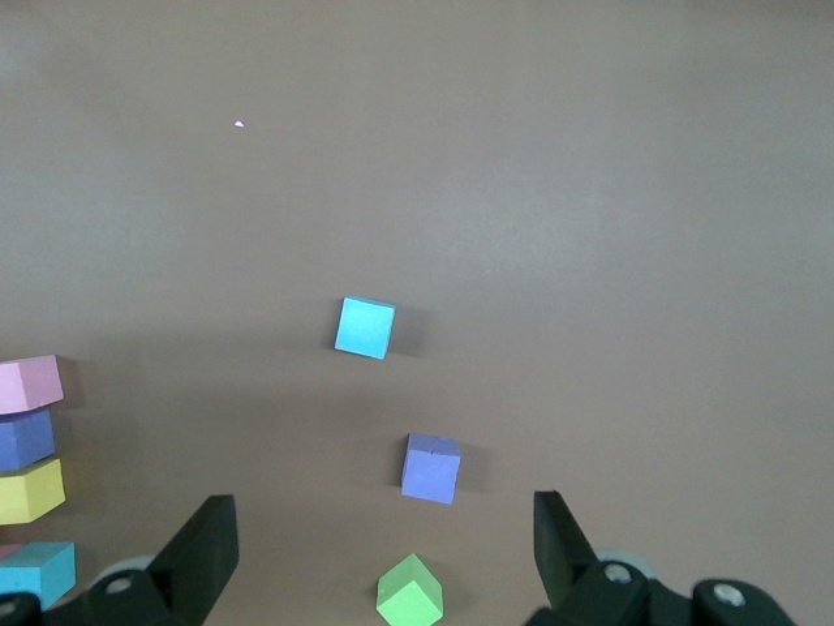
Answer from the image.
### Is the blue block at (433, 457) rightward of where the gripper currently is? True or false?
true

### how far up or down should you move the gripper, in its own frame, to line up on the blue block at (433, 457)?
down by 15.7 centimetres

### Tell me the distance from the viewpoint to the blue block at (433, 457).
59.4 centimetres

